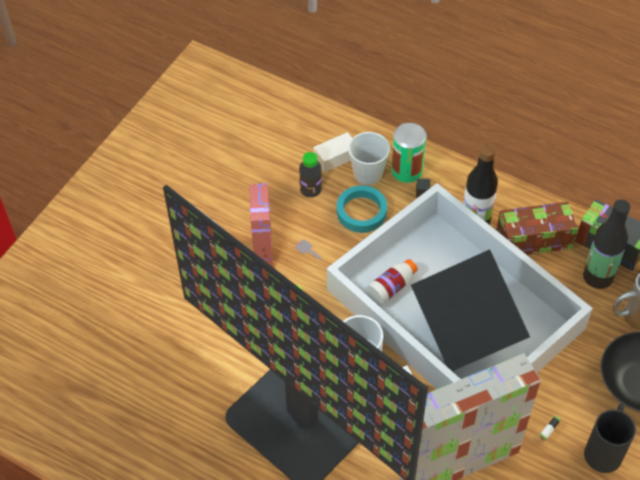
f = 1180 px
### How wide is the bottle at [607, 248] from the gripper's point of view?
Around 0.06 m across.

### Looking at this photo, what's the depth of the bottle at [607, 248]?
Estimated at 2.19 m.

